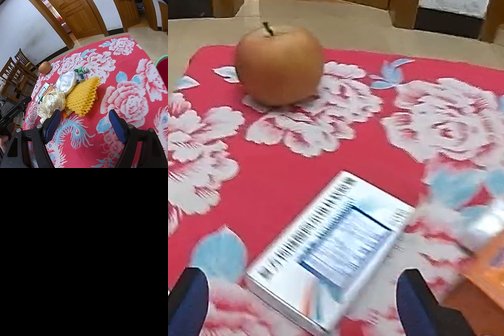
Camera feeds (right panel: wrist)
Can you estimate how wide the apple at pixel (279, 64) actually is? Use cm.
Close to 6.9 centimeters.
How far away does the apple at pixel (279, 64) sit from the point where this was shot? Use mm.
That's 255 millimeters.
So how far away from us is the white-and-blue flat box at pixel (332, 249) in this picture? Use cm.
Approximately 18.3 centimeters.
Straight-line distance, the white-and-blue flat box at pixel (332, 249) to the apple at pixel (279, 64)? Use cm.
They're about 14.3 centimeters apart.
